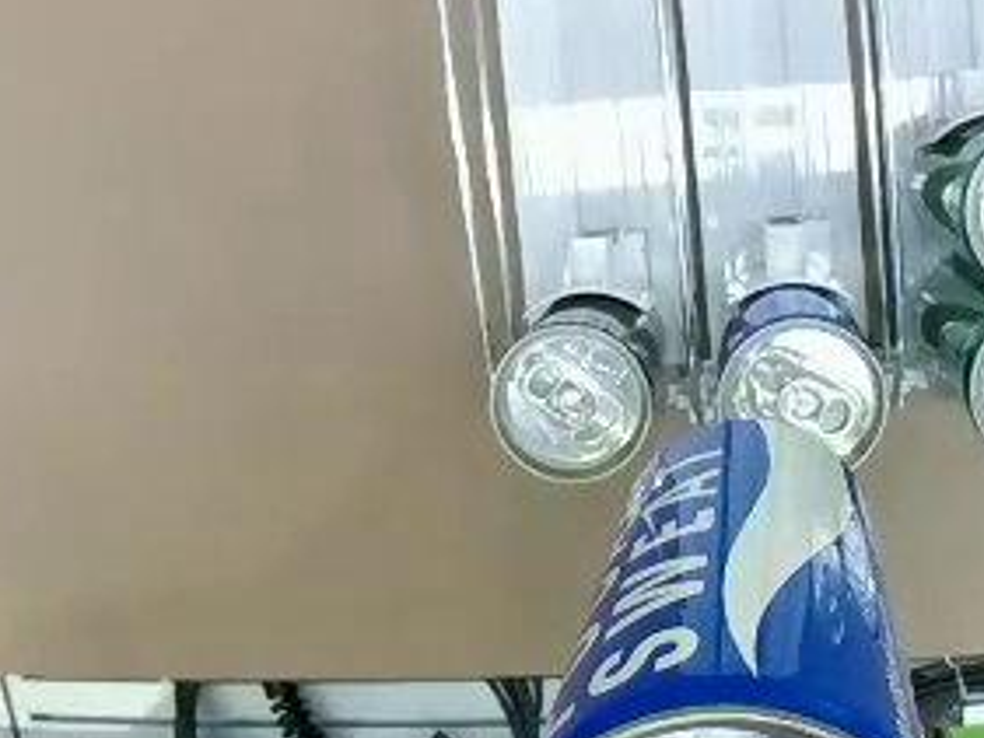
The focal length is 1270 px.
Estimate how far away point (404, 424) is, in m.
0.538
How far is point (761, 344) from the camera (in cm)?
37.8
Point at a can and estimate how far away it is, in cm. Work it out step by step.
Position in the image: (800, 365)
Opposite edges: (727, 333), (884, 393)
Apparent size = sqrt((884 - 727)^2 + (393 - 333)^2) = 168 px
Real size ≈ 5.2 cm
Distance from the camera = focal length * real size / apparent size = 1270 * 5.2 / 168 = 39.3 cm
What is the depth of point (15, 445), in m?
0.556
